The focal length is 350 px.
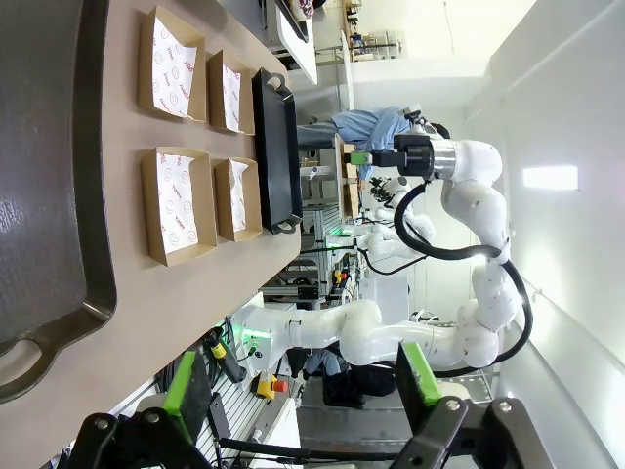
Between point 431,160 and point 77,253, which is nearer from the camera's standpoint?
point 77,253

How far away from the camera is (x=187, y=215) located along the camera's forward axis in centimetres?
49.4

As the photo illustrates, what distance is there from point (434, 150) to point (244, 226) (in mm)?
406

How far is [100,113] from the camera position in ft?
0.922

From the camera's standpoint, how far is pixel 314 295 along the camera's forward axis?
8.436 feet

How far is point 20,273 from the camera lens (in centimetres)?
21.8

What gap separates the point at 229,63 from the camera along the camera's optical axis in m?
0.611

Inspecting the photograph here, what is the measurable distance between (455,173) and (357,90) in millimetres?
3741

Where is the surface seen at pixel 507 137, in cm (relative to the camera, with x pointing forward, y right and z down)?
(342.8, 218.5, -114.0)

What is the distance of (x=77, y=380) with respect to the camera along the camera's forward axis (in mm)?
269

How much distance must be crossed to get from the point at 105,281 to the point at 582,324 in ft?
9.817

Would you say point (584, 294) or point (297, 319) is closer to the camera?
point (297, 319)

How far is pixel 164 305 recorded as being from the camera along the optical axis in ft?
1.401

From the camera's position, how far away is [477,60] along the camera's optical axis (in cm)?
361.9

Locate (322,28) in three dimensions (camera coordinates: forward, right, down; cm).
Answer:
(389.9, 13.8, -263.8)

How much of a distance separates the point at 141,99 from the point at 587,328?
296.7cm

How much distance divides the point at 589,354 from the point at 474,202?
2403mm

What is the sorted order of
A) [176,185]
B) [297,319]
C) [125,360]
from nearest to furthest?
1. [125,360]
2. [176,185]
3. [297,319]

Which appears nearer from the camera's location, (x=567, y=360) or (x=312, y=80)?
(x=312, y=80)

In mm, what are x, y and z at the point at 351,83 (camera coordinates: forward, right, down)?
(3844, 458, -1817)

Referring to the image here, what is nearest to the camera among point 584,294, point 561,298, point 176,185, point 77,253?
point 77,253

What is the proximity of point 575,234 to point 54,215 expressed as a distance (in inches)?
120.65

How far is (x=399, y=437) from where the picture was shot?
343.1cm
